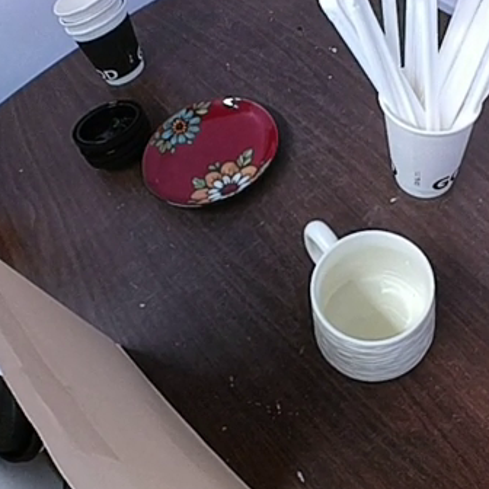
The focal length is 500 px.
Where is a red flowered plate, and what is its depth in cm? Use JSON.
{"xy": [211, 147], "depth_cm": 53.6}
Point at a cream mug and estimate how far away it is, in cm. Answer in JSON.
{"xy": [374, 304], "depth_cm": 41.5}
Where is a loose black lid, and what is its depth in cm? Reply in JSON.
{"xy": [109, 133], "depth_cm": 54.8}
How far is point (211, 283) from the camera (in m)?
0.466
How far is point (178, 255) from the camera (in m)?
0.486
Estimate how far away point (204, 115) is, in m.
0.555
